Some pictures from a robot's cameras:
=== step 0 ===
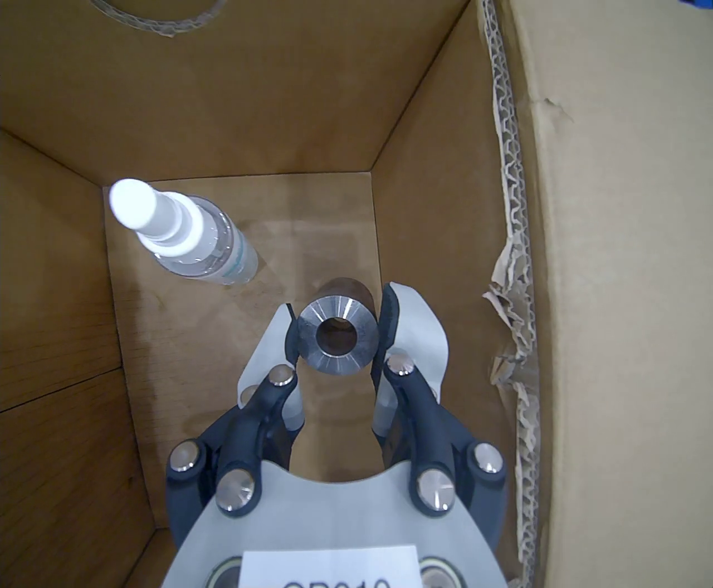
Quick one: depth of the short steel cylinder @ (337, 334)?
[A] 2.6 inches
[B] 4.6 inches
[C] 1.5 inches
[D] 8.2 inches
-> B
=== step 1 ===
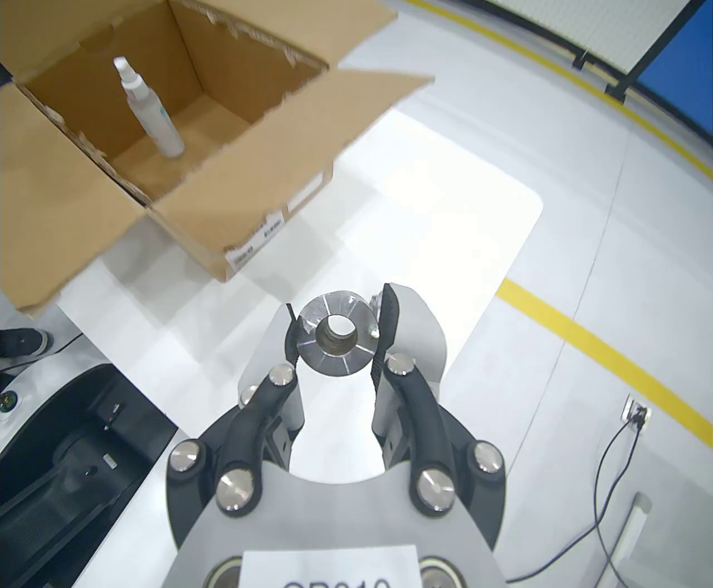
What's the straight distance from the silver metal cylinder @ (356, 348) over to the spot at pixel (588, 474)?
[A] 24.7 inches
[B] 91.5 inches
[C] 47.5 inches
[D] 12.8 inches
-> C
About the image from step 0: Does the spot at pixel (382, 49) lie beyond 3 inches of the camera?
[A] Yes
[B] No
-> A
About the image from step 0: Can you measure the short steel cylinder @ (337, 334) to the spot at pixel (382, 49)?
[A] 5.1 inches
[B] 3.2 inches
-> A
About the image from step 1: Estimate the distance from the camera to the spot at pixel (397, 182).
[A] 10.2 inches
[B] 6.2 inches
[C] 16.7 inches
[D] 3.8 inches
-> C
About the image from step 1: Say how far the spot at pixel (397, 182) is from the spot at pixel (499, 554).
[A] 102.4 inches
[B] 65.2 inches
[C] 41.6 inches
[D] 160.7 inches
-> C
